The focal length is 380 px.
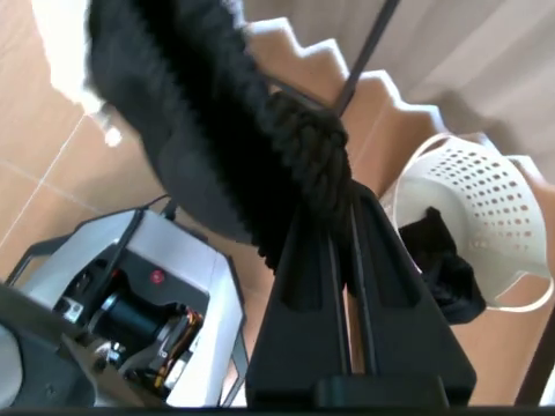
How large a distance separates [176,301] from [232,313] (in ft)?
0.46

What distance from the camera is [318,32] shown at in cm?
118.6

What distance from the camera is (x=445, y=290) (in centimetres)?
89.4

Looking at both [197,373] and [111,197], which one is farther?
[111,197]

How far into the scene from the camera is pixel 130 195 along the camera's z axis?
1212 millimetres

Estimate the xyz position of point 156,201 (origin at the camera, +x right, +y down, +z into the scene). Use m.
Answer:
(-0.376, -0.020, 1.206)

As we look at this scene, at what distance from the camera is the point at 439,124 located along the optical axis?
1247 millimetres

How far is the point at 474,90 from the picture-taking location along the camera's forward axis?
3.324ft

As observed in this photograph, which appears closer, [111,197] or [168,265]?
[168,265]

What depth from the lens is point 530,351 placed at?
1.23 meters

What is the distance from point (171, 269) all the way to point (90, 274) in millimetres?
197

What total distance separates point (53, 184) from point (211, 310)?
0.67m

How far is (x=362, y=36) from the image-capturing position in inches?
42.03

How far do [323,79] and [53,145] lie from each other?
0.89 meters

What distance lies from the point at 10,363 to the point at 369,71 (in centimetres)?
121.1

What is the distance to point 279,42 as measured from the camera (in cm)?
127.6

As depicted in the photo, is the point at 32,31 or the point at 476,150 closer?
the point at 476,150

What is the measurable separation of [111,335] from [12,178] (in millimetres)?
618

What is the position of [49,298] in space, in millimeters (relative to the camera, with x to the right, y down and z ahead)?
(-535, 214, 919)

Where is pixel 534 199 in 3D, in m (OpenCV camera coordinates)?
(0.668, -0.023, 0.920)

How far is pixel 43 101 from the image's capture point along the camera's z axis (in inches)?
48.55
